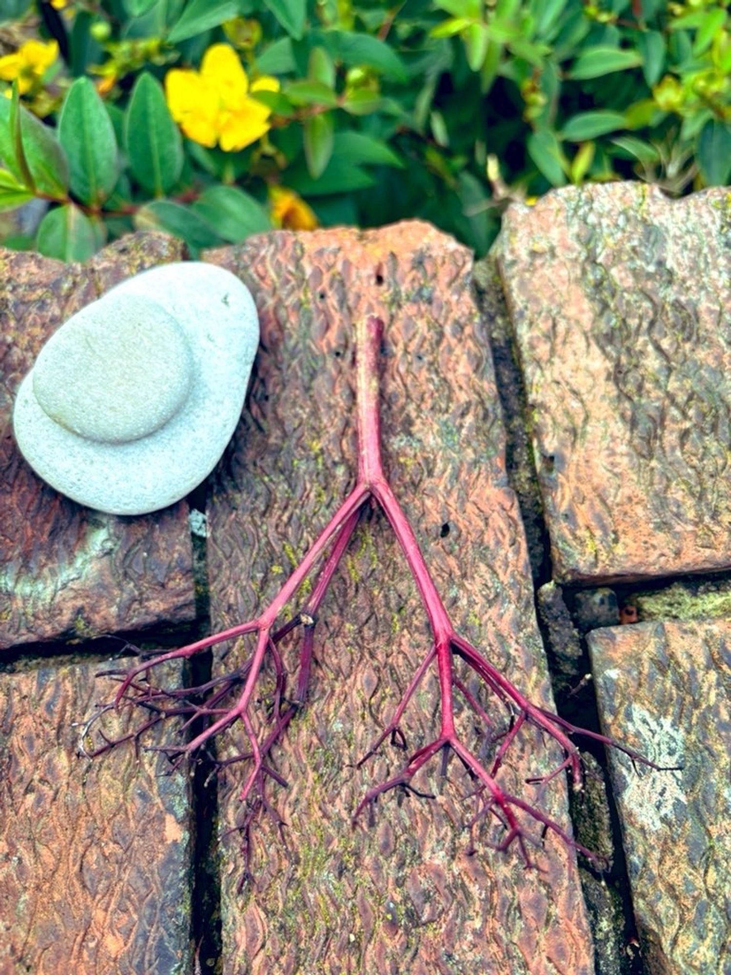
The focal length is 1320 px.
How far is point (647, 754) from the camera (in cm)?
41.0
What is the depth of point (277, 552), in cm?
43.4
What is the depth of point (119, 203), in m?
0.506
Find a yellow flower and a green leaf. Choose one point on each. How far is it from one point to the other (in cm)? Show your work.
Yellow flower: at (218, 100), depth ≈ 49.3 cm
Green leaf: at (88, 143), depth ≈ 48.2 cm
Gap across the image ≈ 5.0 cm
Depth gap = 49.3 − 48.2 = 1.1 cm
Total distance = √(gap across the image² + depth gap²) = √(5.0² + 1.1²) = 5.1 cm
